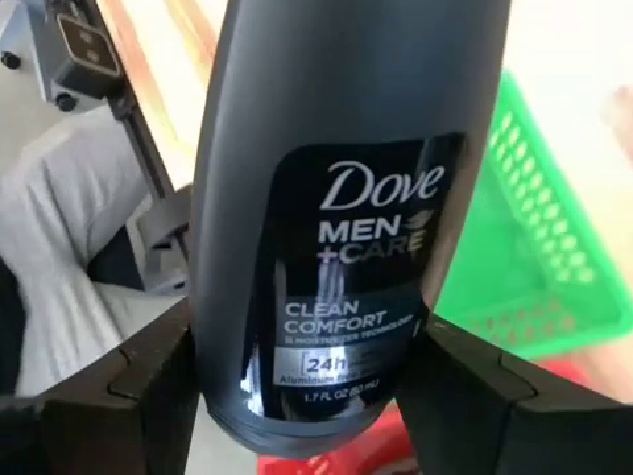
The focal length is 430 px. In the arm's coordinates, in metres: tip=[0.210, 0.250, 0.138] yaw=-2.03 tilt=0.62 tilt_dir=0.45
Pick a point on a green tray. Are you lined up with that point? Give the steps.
Green tray: pixel (545, 251)
Spot straight below the gripper: (297, 312)
Error right in the image ≈ 0.064 m
Error up in the image ≈ 0.015 m
Image right, in the arm's axes = (cos(yaw), sin(yaw)) = (cos(-2.03), sin(-2.03)) = (-0.443, -0.896)
Image up, in the arm's axes = (-sin(yaw), cos(yaw)) = (0.896, -0.443)
Move = error right · image right + error up · image up = 0.064 · (-0.443, -0.896) + 0.015 · (0.896, -0.443) = (-0.015, -0.064) m
Goal = tip + move = (0.210, 0.250) + (-0.015, -0.064) = (0.195, 0.186) m
Distance to move = √((-0.015)² + (-0.064)²) = 0.066 m
Lined up (within 0.02 m)? 0.066 ≥ 0.02, so no
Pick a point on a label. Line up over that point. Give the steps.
Label: pixel (360, 265)
Spot straight below the gripper: (297, 312)
Error right in the image ≈ 0.026 m
Error up in the image ≈ 0.014 m
Image right, in the arm's axes = (cos(yaw), sin(yaw)) = (cos(-2.03), sin(-2.03)) = (-0.443, -0.896)
Image up, in the arm's axes = (-sin(yaw), cos(yaw)) = (0.896, -0.443)
Move = error right · image right + error up · image up = 0.026 · (-0.443, -0.896) + 0.014 · (0.896, -0.443) = (0.001, -0.029) m
Goal = tip + move = (0.210, 0.250) + (0.001, -0.029) = (0.211, 0.221) m
Distance to move = √(0.001² + (-0.029)²) = 0.029 m
Lined up before moving (within 0.02 m)? 0.029 ≥ 0.02, so no
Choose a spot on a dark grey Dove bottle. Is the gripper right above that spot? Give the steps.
Dark grey Dove bottle: pixel (340, 198)
Spot straight below the gripper: (297, 312)
Error right in the image ≈ 0.026 m
Error up in the image ≈ 0.024 m
Image right, in the arm's axes = (cos(yaw), sin(yaw)) = (cos(-2.03), sin(-2.03)) = (-0.443, -0.896)
Image up, in the arm's axes = (-sin(yaw), cos(yaw)) = (0.896, -0.443)
Move = error right · image right + error up · image up = 0.026 · (-0.443, -0.896) + 0.024 · (0.896, -0.443) = (0.010, -0.034) m
Goal = tip + move = (0.210, 0.250) + (0.010, -0.034) = (0.220, 0.216) m
Distance to move = √(0.010² + (-0.034)²) = 0.035 m
Lined up (within 0.02 m)? 0.035 ≥ 0.02, so no
